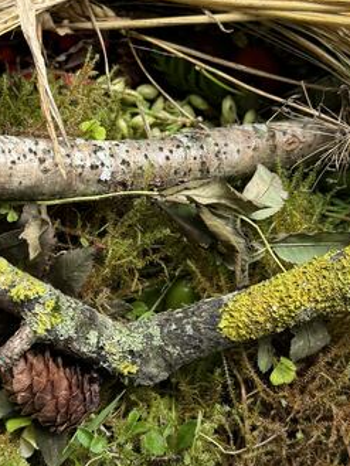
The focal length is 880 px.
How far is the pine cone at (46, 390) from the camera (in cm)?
30.3
